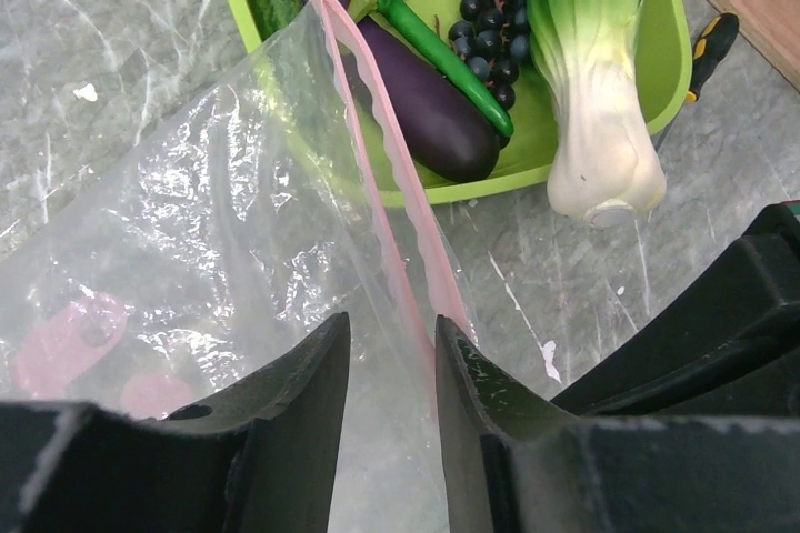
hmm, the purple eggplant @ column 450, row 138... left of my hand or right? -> Right
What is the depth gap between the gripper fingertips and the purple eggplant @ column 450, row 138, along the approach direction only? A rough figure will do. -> 16 centimeters
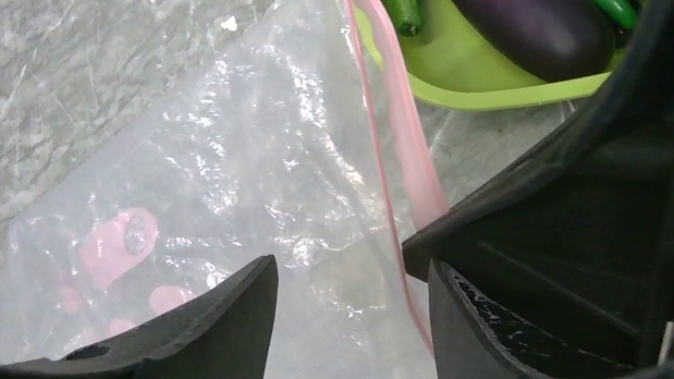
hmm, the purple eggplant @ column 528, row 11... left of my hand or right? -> Right
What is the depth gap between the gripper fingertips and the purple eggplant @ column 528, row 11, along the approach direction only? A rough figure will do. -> 16 centimeters
